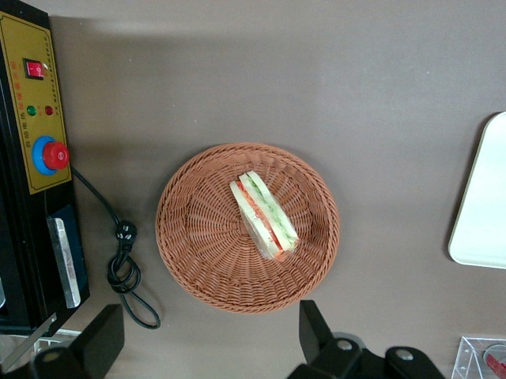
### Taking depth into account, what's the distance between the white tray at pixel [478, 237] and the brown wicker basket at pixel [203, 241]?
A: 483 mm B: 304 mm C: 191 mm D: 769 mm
A

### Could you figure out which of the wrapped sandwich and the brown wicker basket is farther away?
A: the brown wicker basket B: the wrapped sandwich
A

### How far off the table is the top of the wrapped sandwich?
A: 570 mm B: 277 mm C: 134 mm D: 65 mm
C

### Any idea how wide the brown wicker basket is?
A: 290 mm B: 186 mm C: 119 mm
A

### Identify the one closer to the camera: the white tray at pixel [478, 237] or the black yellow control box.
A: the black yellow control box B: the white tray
A

